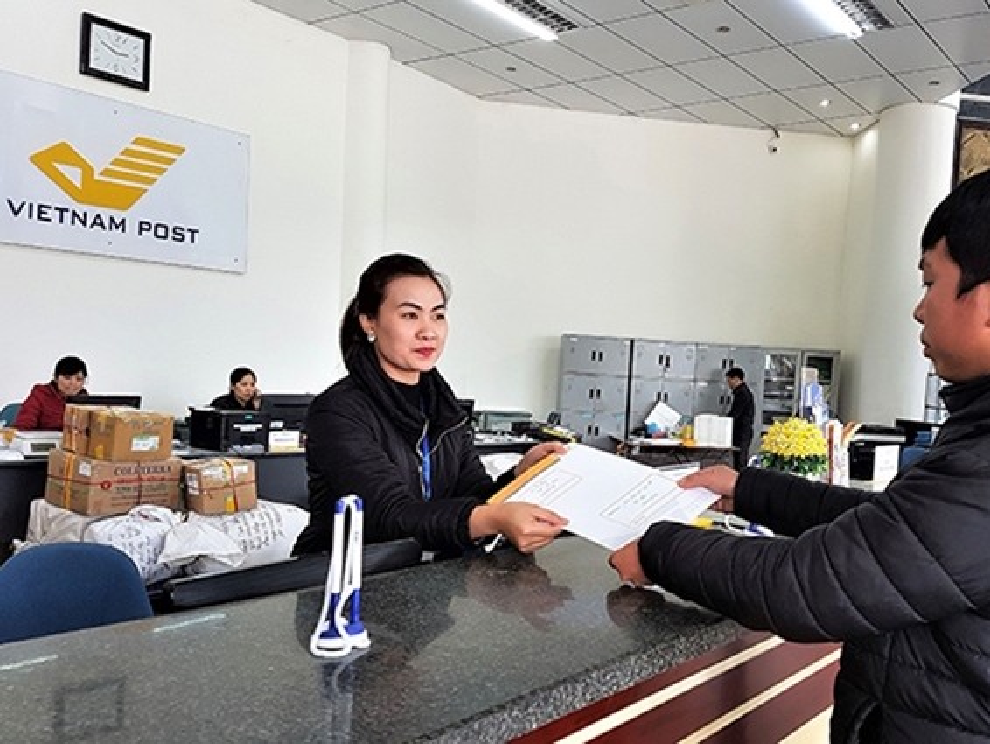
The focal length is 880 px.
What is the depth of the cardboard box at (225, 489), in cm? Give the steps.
Opposite edges: (183, 485), (257, 485)
Real size ≈ 30.9 cm
Size in the image = 257 − 183 = 74 px
Depth = focal length × real size / size in the image = 880 × 30.9 / 74 = 367.5 cm
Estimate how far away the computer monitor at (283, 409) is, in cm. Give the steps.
Opposite edges: (259, 396), (315, 396)
Real size ≈ 31.9 cm
Size in the image = 315 − 259 = 56 px
Depth = focal length × real size / size in the image = 880 × 31.9 / 56 = 501.3 cm
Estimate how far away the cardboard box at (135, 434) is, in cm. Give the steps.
Opposite edges: (89, 433), (172, 438)
Real size ≈ 34.8 cm
Size in the image = √((172 − 89)² + (438 − 433)²) = 83 px
Depth = focal length × real size / size in the image = 880 × 34.8 / 83 = 369.0 cm
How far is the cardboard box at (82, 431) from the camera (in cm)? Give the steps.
Opposite edges: (95, 405), (76, 454)
Real size ≈ 22.4 cm
Size in the image = √((95 − 76)² + (454 − 405)²) = 53 px
Depth = focal length × real size / size in the image = 880 × 22.4 / 53 = 371.9 cm
